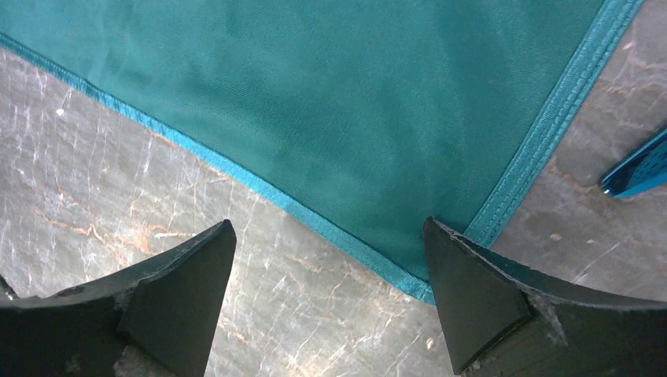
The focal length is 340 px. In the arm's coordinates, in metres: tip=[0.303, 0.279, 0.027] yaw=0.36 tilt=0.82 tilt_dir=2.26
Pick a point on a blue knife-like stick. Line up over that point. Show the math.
Blue knife-like stick: at (638, 173)
Spot straight below the gripper: (341, 219)
Gap right in the image ≈ 0.114 m
Gap up in the image ≈ 0.025 m
Image right, in the arm's axes = (cos(yaw), sin(yaw)) = (cos(0.36), sin(0.36)) = (0.936, 0.352)
Image up, in the arm's axes = (-sin(yaw), cos(yaw)) = (-0.352, 0.936)
Move = gap right × image right + gap up × image up = 0.114 × (0.936, 0.352) + 0.025 × (-0.352, 0.936) = (0.098, 0.064) m
Goal = tip + move = (0.303, 0.279) + (0.098, 0.064) = (0.401, 0.343) m
Length of the move = √(0.098² + 0.064²) = 0.117 m
Already lined up (within 0.02 m)? 0.117 ≥ 0.02, so no
